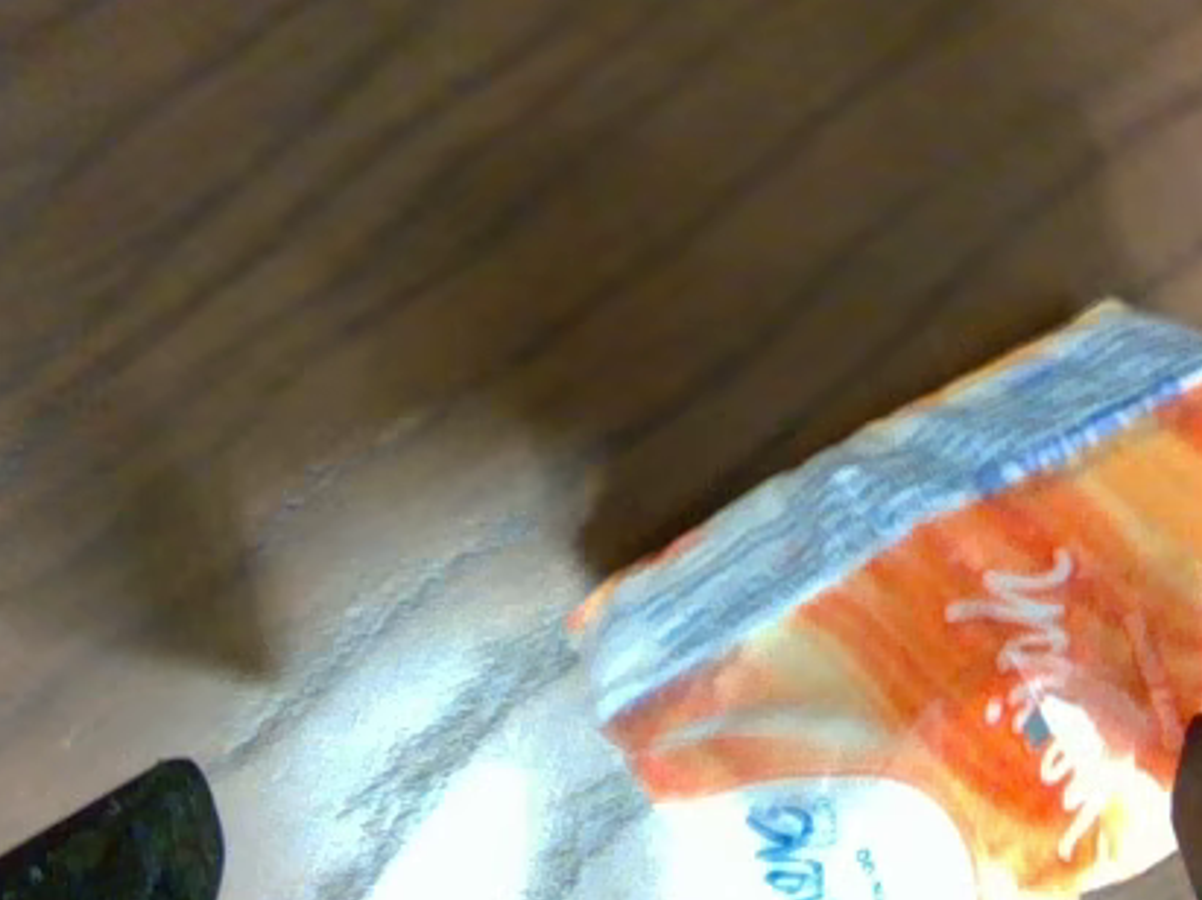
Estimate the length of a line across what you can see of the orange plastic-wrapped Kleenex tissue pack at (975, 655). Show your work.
True span ≈ 5.4 cm
Endpoints: (860, 430), (1095, 887)
Span in the image = √((1095 − 860)² + (887 − 430)²) = 514 px
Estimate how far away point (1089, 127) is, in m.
0.11
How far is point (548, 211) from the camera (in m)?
0.10
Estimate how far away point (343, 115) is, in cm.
9.8
